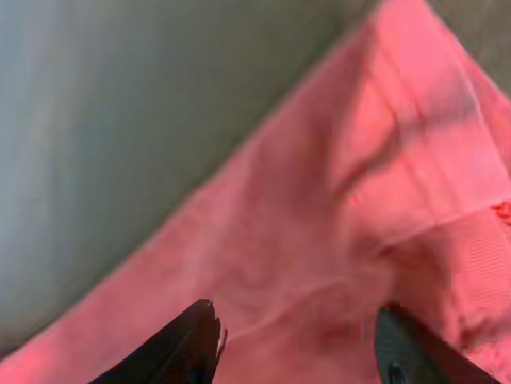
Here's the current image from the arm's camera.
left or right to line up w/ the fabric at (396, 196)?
Right
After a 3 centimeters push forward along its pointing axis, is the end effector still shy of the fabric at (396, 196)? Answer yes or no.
No
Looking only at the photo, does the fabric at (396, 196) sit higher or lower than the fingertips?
Higher
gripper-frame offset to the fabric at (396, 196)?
Right 2.9 centimeters, up 2.9 centimeters, forward 1.7 centimeters
